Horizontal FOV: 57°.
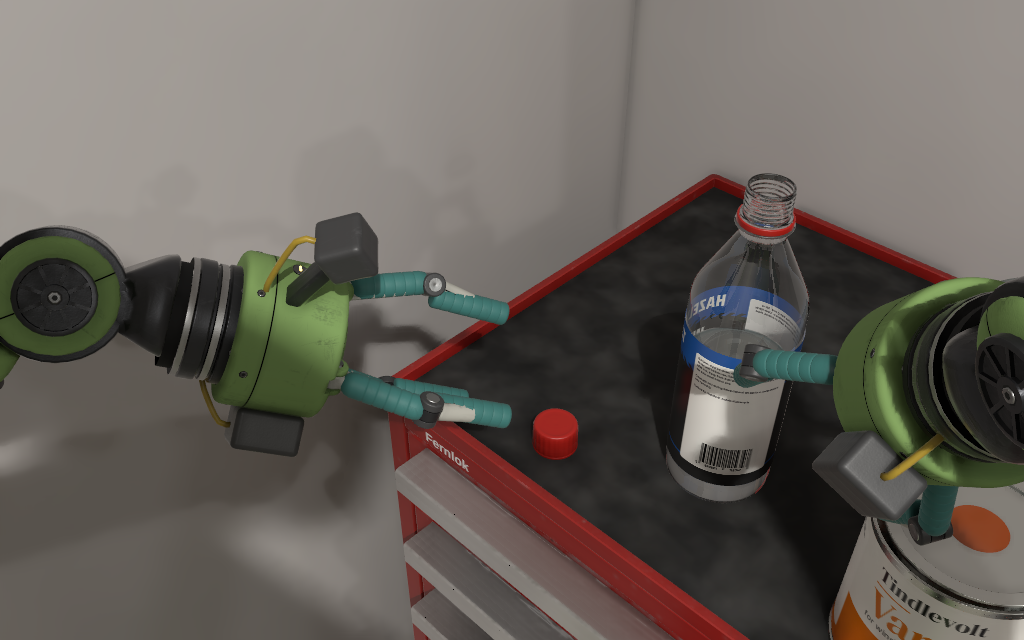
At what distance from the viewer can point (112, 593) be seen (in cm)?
83.3

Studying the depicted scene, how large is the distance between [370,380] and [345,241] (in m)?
0.093

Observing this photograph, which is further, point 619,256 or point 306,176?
point 619,256

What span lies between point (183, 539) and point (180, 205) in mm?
334

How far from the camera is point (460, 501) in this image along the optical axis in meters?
0.721

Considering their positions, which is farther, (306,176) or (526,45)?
(526,45)

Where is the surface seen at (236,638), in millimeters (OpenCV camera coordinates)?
(-289, 335, 992)

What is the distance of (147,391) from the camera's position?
0.761 m

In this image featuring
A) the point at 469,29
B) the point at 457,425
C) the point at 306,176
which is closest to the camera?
the point at 457,425

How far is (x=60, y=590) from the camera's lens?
788 mm

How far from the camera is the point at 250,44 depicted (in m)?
0.687

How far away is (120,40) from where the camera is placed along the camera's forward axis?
24.24 inches

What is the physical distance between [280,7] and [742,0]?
1.493 ft

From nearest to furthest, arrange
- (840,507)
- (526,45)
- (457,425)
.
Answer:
(840,507) < (457,425) < (526,45)

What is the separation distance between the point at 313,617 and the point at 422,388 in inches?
23.99

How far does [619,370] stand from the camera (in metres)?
0.788

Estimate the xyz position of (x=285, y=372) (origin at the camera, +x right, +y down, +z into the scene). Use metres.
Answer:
(-0.115, 0.027, 0.478)

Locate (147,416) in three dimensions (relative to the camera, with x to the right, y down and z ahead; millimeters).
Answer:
(-298, 79, 772)

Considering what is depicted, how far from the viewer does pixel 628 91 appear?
106.5 cm

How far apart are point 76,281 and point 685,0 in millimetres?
709

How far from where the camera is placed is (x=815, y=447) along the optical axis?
72.0 cm

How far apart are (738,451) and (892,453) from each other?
26.6 centimetres
